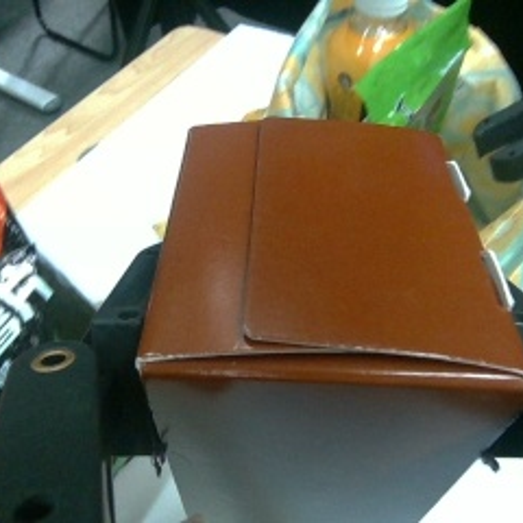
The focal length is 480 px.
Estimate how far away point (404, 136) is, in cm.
11.0
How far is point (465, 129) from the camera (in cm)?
33.0
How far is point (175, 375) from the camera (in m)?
0.065
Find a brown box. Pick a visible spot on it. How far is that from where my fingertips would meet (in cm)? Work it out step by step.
Where the fingertips would meet: pixel (299, 293), depth ≈ 11.4 cm
Brown box: pixel (334, 362), depth ≈ 6.6 cm
Forward = object depth − fingertip depth = 6.6 − 11.4 = -4.8 cm
Right of the fingertips ≈ 0.1 cm
Down from the fingertips ≈ 0.6 cm
Distance = √(forward² + right² + down²) = √((-4.8)² + 0.1² + 0.6²) = 4.8 cm
